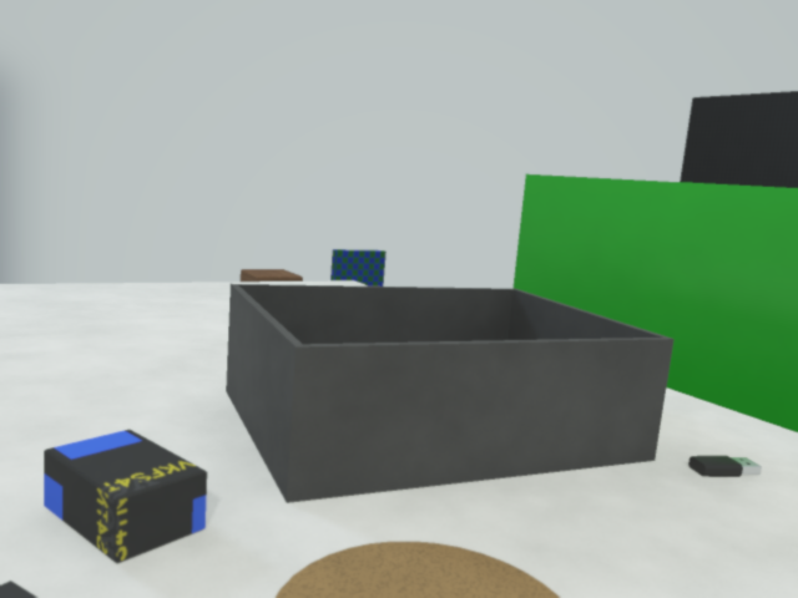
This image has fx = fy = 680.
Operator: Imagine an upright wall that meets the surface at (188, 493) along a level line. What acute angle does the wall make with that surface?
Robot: About 0 deg.
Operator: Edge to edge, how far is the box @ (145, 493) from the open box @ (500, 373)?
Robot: About 37 millimeters.
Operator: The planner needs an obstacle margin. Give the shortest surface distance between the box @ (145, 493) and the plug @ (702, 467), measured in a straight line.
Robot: About 242 millimeters.
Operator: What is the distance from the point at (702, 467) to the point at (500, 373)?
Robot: About 123 millimeters.
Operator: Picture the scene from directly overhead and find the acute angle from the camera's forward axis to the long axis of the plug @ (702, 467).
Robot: About 77 deg.
